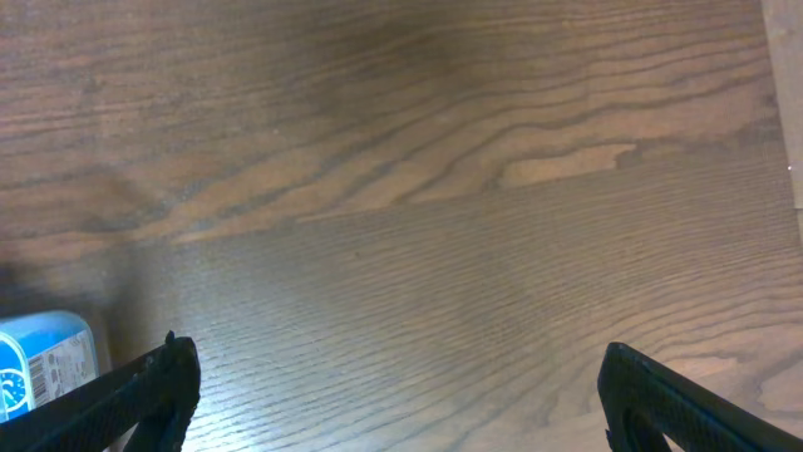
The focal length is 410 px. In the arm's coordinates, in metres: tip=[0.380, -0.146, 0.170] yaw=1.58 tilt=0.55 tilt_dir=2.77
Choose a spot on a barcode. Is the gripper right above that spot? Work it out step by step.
Barcode: at (38, 363)
Where the gripper would land: (337, 297)
Gap right in the picture ≈ -0.147 m
Gap up in the picture ≈ -0.026 m
Picture right, in the arm's axes = (cos(yaw), sin(yaw)) = (cos(1.58), sin(1.58)) = (-0.009, 1.000)
Picture up, in the arm's axes = (-sin(yaw), cos(yaw)) = (-1.000, -0.009)
Move = gap right × picture right + gap up × picture up = -0.147 × (-0.009, 1.000) + (-0.026) × (-1.000, -0.009) = (0.027, -0.147) m
New position = tip + move = (0.380, -0.146) + (0.027, -0.147) = (0.407, -0.293) m
Length of the move = √(0.027² + (-0.147)²) = 0.149 m
Lined up (within 0.02 m)? 0.149 ≥ 0.02, so no
